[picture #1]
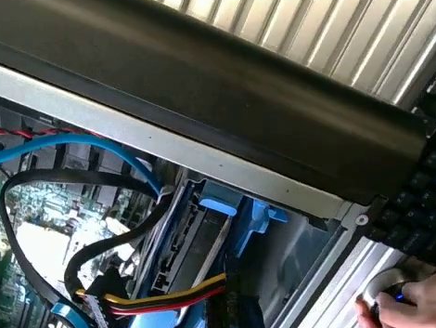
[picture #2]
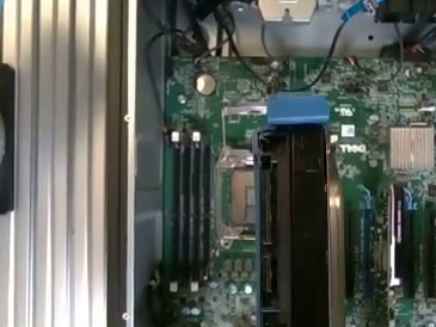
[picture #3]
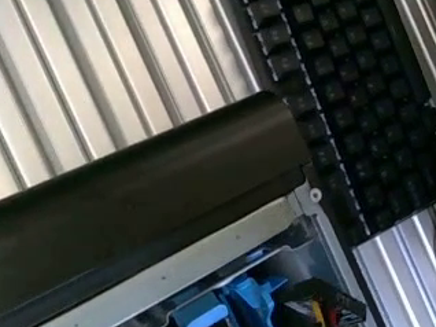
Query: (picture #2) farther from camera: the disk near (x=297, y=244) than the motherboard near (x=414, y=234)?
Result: no
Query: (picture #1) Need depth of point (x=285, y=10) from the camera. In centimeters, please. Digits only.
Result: 27.5
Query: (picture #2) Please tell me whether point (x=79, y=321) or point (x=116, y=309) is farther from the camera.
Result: point (x=79, y=321)
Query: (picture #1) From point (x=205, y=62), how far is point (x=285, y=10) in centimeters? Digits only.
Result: 18.0
